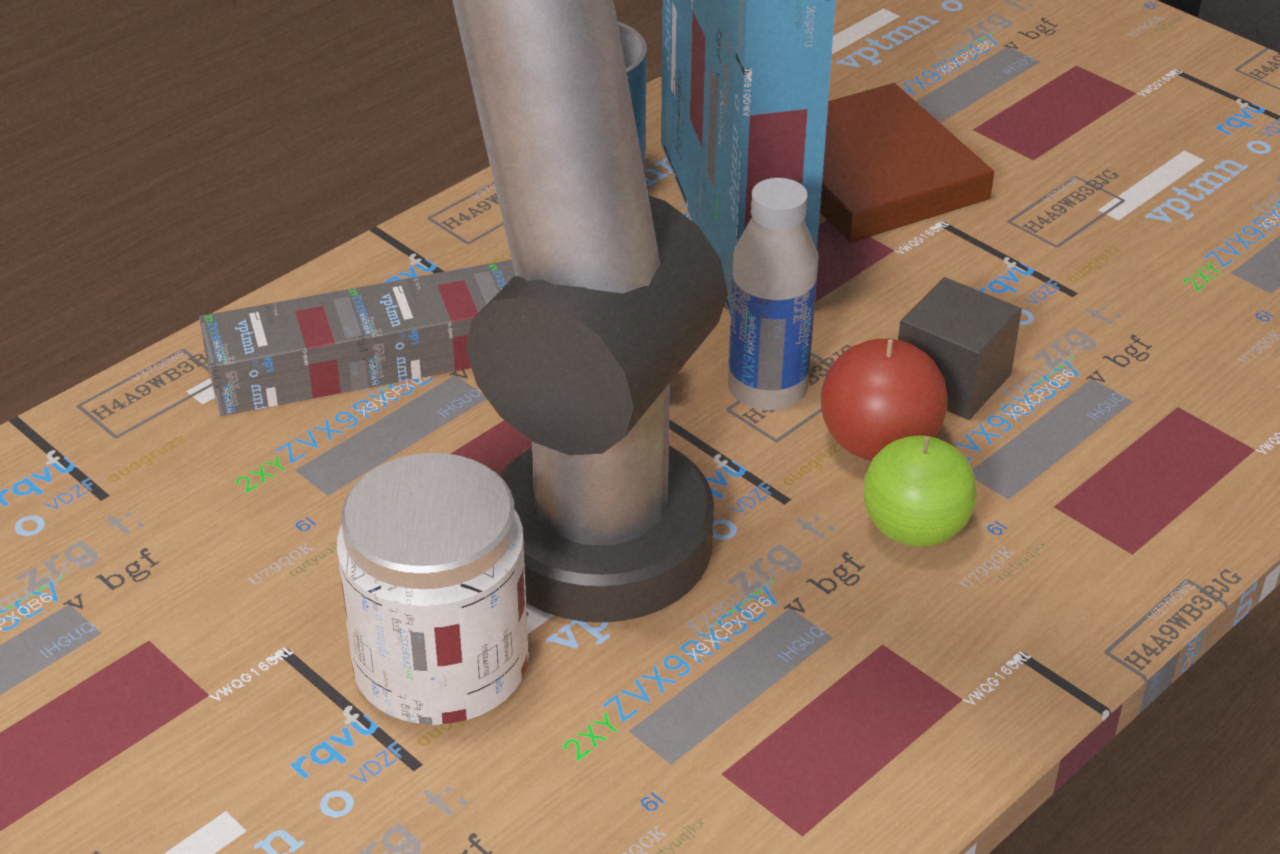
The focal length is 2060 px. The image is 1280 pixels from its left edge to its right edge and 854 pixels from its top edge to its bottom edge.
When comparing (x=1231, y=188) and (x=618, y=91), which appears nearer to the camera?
(x=618, y=91)

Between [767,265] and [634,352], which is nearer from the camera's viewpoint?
[634,352]

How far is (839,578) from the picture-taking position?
108.9 centimetres

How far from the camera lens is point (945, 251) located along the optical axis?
1.309 m

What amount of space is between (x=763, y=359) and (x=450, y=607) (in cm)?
29.3

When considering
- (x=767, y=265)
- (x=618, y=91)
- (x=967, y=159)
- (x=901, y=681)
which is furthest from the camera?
(x=967, y=159)

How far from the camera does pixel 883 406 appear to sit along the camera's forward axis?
1.114 m

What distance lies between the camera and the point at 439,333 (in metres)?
1.193

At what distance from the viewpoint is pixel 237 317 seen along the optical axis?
3.911ft

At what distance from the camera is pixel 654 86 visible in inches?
57.24

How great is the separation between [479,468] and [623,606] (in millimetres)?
118

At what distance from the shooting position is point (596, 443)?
983mm

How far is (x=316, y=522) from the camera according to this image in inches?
44.07

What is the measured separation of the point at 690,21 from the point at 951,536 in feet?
1.219

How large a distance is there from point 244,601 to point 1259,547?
543mm

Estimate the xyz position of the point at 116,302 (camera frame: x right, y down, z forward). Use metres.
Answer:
(-0.667, -0.159, 2.618)

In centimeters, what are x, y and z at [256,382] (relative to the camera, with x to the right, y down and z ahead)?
(-21.9, -2.5, 117.6)

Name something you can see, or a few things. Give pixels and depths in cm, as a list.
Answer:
- block (964, 341): 115.9 cm
- jar (434, 588): 94.7 cm
